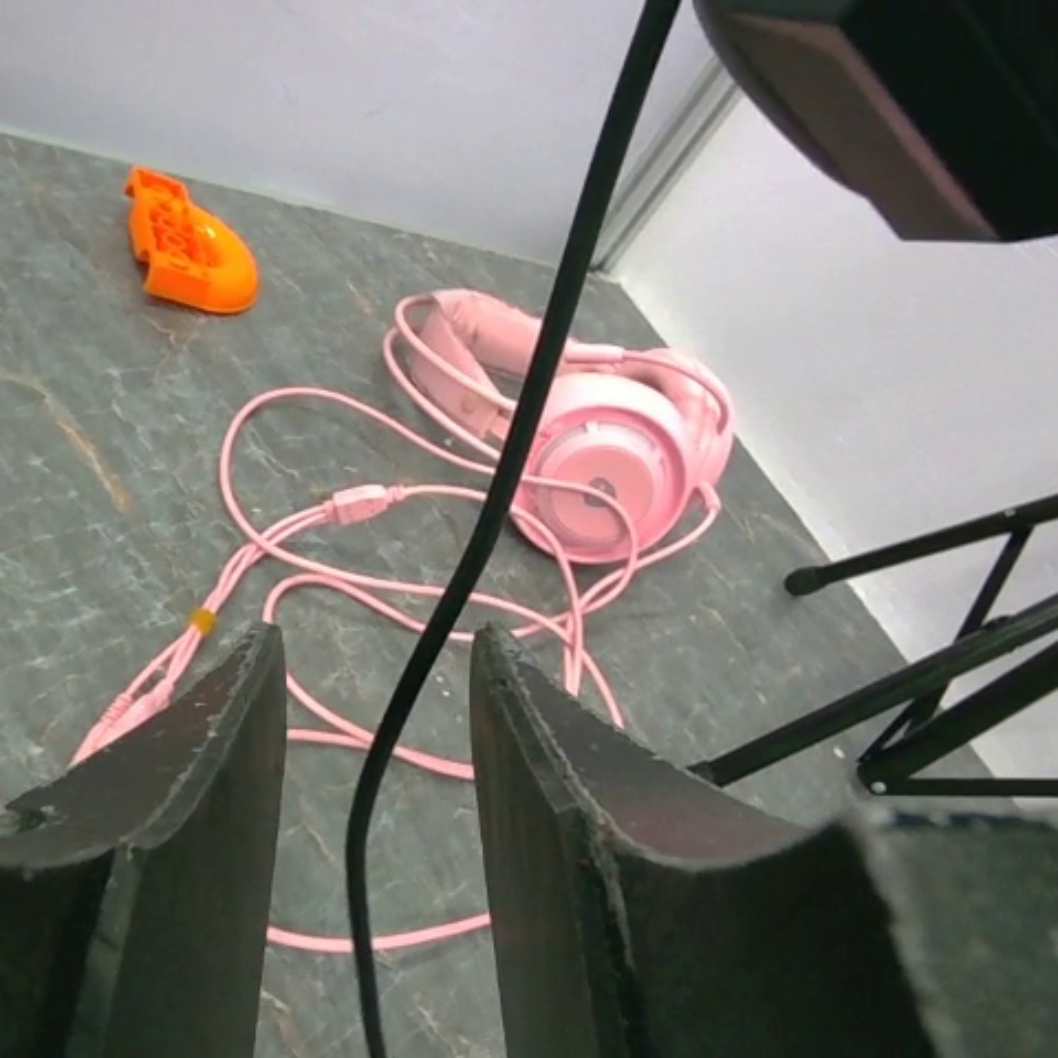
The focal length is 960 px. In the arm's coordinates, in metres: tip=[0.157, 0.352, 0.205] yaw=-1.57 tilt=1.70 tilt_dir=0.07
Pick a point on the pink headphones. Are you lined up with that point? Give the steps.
Pink headphones: at (635, 439)
Going straight down, the gripper lands at: (54, 1045)
Offset right in the image: about 0.196 m
Offset up in the image: about 0.290 m
Image right, in the arm's axes = (cos(yaw), sin(yaw)) = (cos(-1.57), sin(-1.57)) = (0.001, -1.000)
Image up, in the arm's axes = (-sin(yaw), cos(yaw)) = (1.000, 0.001)
Move = offset right * image right + offset up * image up = 0.196 * (0.001, -1.000) + 0.290 * (1.000, 0.001) = (0.290, -0.196) m
New position = tip + move = (0.157, 0.352) + (0.290, -0.196) = (0.447, 0.156) m
Distance to move = sqrt(0.290^2 + (-0.196)^2) = 0.350 m
Lined up (within 0.02 m)? 0.350 >= 0.02, so no
